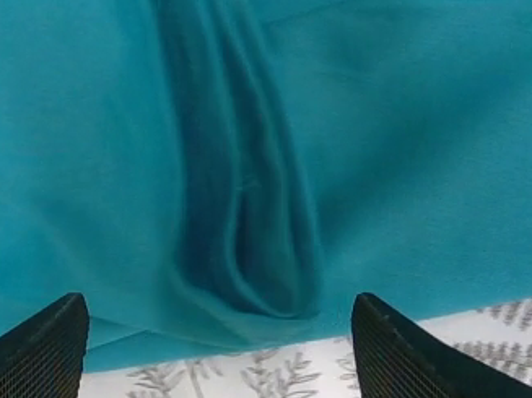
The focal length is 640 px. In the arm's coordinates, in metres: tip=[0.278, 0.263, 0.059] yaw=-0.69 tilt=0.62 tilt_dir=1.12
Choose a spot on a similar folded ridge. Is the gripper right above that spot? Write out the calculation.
Similar folded ridge: at (248, 218)
Going straight down, the gripper lands at: (237, 264)
Gap right in the image ~ 0.002 m
Gap up in the image ~ 0.012 m
Image right, in the arm's axes = (cos(yaw), sin(yaw)) = (cos(-0.69), sin(-0.69)) = (0.771, -0.637)
Image up, in the arm's axes = (-sin(yaw), cos(yaw)) = (0.637, 0.771)
Move = gap right * image right + gap up * image up = 0.002 * (0.771, -0.637) + 0.012 * (0.637, 0.771) = (0.009, 0.008) m
Goal = tip + move = (0.278, 0.263) + (0.009, 0.008) = (0.287, 0.271) m
Length of the move = sqrt(0.009**2 + 0.008**2) = 0.012 m
Lined up (within 0.02 m)? 0.012 < 0.02, so yes
